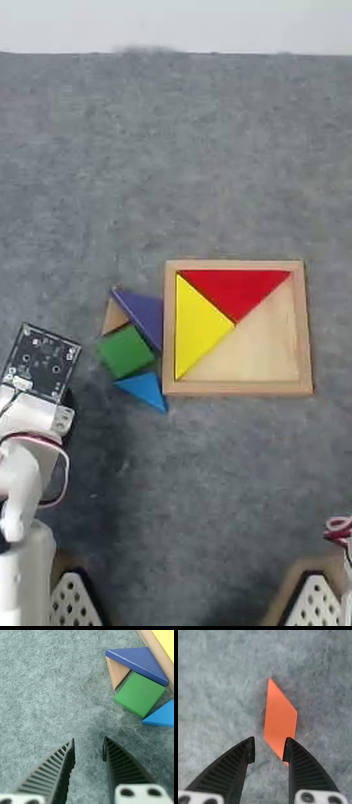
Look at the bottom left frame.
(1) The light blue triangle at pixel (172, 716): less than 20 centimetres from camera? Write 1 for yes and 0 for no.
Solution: 1
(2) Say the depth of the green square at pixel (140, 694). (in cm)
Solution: about 14.7 centimetres
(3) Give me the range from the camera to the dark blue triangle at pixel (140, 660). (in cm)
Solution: about 15.6 centimetres
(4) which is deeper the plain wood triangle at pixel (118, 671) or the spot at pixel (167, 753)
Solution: the plain wood triangle at pixel (118, 671)
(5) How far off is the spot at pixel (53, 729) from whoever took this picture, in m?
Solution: about 0.167 metres
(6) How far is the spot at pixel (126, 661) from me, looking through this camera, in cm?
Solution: about 15.7 centimetres
